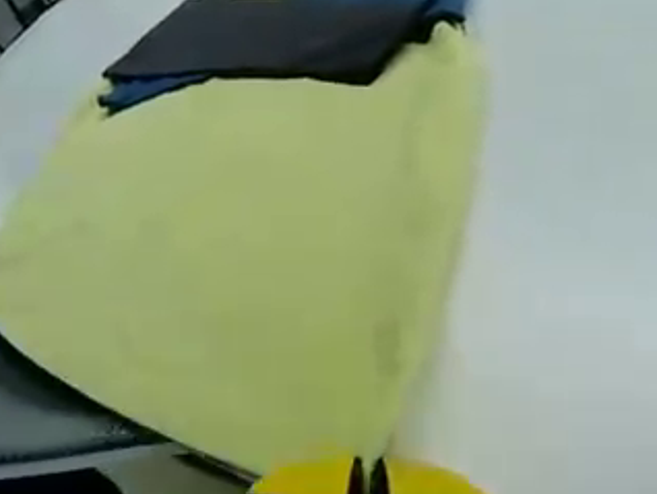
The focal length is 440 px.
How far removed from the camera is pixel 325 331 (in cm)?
14.4

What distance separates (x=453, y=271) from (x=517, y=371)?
4.0 centimetres

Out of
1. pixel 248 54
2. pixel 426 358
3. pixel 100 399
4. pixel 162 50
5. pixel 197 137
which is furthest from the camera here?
pixel 162 50

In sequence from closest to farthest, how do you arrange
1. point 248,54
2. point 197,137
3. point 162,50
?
point 197,137 < point 248,54 < point 162,50

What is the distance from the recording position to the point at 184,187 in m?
0.215

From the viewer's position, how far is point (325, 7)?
0.937 ft

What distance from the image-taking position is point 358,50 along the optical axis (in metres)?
0.233

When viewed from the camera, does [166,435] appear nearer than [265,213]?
Yes

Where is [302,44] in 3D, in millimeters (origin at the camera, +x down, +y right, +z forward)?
(-131, -18, 260)

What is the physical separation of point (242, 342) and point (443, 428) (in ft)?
0.250

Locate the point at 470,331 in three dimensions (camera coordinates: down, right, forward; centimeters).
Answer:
(2.7, 4.4, 12.9)

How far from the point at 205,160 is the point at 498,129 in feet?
0.480

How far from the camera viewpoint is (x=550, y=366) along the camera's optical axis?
11.4 cm

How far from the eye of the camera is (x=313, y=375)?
0.137 meters

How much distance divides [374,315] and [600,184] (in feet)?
0.322

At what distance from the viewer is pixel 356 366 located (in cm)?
13.3

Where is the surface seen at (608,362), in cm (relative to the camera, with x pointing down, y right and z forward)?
(3.5, 8.3, 10.7)

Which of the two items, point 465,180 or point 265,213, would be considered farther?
point 265,213

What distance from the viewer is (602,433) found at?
0.097 m

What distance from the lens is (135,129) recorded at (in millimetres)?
279

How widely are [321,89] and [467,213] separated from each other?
12.0 cm

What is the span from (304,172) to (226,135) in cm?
6.5

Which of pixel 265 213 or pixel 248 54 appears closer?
pixel 265 213
